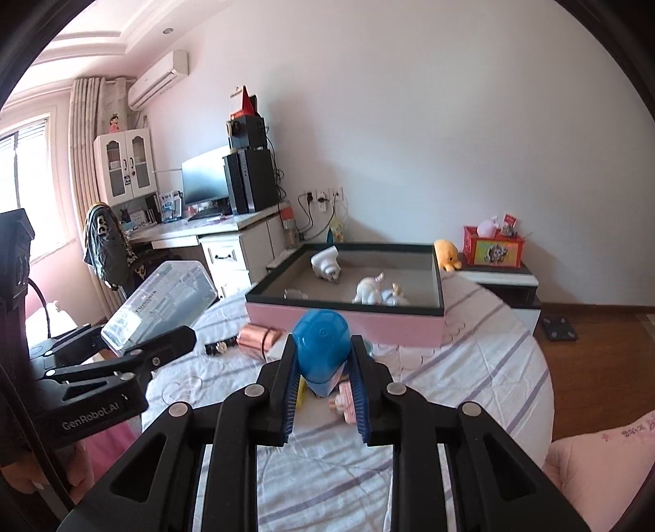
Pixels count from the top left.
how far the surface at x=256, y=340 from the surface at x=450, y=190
Roughly 137 centimetres
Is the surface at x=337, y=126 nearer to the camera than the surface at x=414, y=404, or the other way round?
The surface at x=414, y=404
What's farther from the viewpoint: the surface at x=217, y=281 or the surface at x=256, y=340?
The surface at x=217, y=281
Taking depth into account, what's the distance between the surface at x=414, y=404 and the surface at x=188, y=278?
Roughly 15 centimetres
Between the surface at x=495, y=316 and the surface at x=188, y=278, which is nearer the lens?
The surface at x=188, y=278
